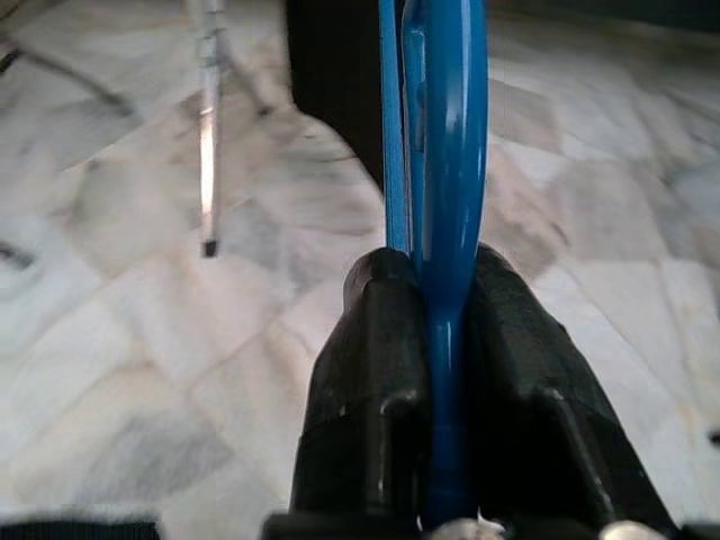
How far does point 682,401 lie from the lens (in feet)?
2.845

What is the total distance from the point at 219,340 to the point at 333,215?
0.369 m

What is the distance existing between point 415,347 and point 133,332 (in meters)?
0.892

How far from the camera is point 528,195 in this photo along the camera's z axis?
1126 millimetres

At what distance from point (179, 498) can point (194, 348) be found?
250 millimetres

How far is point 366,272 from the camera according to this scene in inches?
2.98

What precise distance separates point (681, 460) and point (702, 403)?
0.439 ft

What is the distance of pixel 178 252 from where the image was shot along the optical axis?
930mm

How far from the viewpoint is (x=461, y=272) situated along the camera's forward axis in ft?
0.217

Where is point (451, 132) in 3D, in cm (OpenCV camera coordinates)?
(1.3, -1.8, 6.2)

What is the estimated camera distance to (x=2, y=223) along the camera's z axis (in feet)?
3.040

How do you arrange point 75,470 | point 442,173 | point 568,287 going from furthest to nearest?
point 568,287
point 75,470
point 442,173

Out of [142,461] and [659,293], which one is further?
[659,293]

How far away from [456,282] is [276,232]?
0.938m

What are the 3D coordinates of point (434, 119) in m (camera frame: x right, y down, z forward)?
(0.011, -0.020, 0.063)

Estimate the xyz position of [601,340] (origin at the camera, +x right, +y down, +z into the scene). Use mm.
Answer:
(494, 159, 918)

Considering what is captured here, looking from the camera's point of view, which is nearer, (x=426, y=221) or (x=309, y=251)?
(x=426, y=221)

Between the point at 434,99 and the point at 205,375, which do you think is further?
the point at 205,375

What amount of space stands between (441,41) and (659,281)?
1165 millimetres

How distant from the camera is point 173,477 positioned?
0.710m

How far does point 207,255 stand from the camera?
3.062ft

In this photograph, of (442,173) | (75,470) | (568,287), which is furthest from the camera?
(568,287)

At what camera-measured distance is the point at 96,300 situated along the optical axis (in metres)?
0.860
